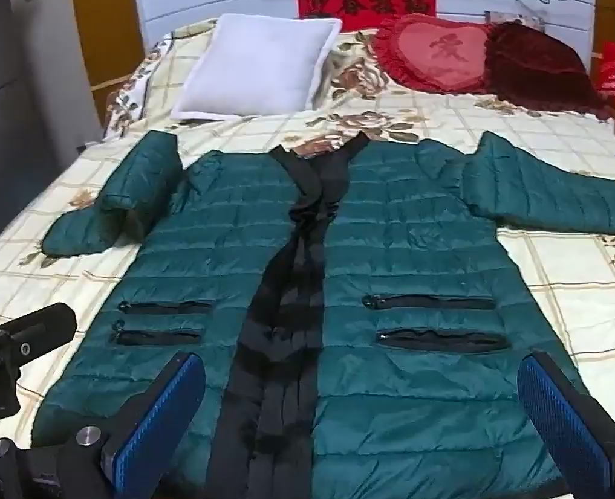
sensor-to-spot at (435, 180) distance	49.0cm
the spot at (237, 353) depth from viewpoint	29.0cm
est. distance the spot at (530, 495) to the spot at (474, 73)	119.3cm
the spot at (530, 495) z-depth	16.6cm
